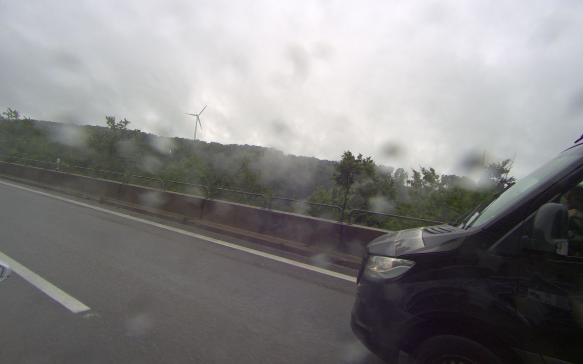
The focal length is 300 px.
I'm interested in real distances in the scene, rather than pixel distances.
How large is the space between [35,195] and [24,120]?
125ft

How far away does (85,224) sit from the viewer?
7.57 m

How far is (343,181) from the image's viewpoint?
15646mm

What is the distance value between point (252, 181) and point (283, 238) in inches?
575

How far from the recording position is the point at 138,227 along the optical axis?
26.6 ft

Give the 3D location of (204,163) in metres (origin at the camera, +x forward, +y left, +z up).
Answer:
(32.62, 9.65, 2.81)

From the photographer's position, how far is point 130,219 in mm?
9115

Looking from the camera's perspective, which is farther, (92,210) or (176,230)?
(92,210)

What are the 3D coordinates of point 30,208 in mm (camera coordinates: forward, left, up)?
(8836, 7742, -520)

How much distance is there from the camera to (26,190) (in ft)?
43.6

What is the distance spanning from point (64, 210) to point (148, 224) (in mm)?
2936

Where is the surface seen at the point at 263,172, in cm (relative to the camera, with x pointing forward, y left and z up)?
(2408, 236, 134)

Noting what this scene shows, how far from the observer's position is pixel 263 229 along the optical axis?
8.80 m

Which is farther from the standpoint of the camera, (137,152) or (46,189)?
(137,152)

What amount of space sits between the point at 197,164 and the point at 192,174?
141cm

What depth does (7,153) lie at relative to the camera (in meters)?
31.9

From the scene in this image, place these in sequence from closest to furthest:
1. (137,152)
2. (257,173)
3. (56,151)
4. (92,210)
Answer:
(92,210) → (257,173) → (56,151) → (137,152)

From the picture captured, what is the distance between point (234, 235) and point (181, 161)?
2471 centimetres

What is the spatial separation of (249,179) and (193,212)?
1376 cm

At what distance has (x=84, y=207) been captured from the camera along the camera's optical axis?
34.2ft

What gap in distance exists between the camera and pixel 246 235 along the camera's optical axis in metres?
8.30

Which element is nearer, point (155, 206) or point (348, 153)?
point (155, 206)

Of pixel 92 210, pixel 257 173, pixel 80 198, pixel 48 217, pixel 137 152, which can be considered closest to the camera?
pixel 48 217
